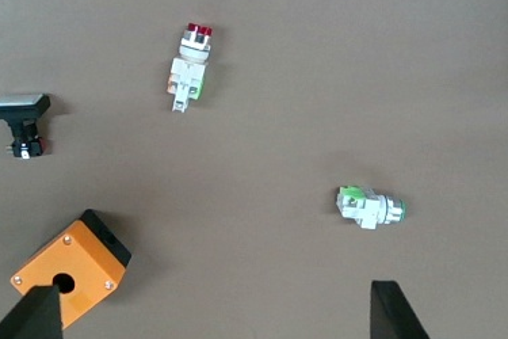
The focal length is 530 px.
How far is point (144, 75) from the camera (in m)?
0.52
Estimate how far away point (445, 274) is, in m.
0.56
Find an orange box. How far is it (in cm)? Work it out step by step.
Pixel: (69, 270)
Edges: (49, 243), (100, 302)
Span in pixels = √((100 − 49)² + (302 − 243)²) = 78 px
Actual span ≈ 7.4 cm
Distance = focal length × actual span ÷ span in pixels = 530 × 7.4 ÷ 78 = 50.3 cm
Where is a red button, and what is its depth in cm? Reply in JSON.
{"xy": [191, 64], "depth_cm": 49.5}
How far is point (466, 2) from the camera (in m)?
0.51
